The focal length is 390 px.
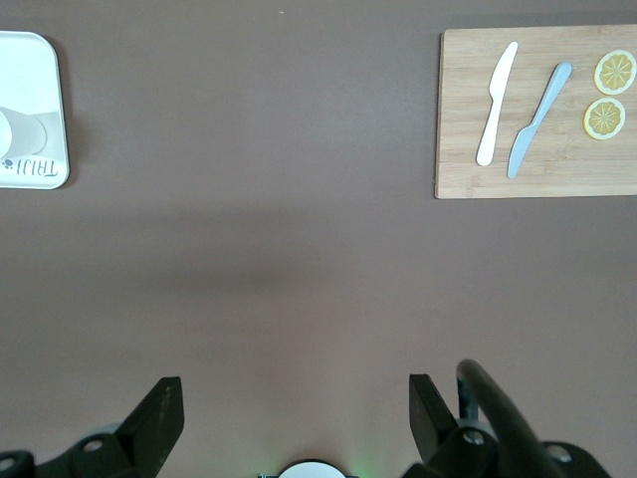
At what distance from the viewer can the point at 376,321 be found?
0.643m

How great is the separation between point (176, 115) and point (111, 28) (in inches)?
5.76

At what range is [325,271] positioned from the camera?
62.5cm

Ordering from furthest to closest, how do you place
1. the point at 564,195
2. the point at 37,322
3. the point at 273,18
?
the point at 37,322 > the point at 564,195 > the point at 273,18

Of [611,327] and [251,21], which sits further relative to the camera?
[611,327]

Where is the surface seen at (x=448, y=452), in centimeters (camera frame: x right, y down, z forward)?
(3.3, 5.5, 10.0)

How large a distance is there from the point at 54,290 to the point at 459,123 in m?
0.696

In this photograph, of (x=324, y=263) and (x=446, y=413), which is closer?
(x=446, y=413)

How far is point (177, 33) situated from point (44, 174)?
0.298m

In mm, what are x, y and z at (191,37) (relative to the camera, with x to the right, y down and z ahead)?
(-186, -292, 550)

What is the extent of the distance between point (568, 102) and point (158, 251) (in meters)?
0.664

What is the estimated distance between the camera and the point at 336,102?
569 mm

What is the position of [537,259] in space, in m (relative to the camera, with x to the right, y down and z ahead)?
(0.352, 0.031, 0.621)

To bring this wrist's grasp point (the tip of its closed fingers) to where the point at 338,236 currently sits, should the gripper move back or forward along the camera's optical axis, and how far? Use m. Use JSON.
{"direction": "forward", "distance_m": 0.449}

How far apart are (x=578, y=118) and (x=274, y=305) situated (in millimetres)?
546

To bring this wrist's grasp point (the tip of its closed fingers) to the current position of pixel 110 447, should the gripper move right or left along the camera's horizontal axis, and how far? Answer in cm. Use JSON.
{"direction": "left", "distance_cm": 4.6}

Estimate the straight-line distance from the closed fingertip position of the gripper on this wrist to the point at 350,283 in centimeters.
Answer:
46.9

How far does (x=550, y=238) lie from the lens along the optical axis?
0.613m

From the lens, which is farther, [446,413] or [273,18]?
[273,18]

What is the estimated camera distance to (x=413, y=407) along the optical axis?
0.458ft

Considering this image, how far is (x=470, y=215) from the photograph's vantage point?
0.606 meters

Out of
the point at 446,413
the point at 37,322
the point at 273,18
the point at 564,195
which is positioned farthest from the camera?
the point at 37,322

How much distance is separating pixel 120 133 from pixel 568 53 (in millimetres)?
666

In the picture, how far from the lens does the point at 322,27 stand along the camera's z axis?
1.796 ft

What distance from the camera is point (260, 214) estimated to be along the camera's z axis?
0.605 metres

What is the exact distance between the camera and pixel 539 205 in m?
0.602

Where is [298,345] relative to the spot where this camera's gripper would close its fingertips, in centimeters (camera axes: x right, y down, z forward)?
(-2.8, 11.7, 48.9)
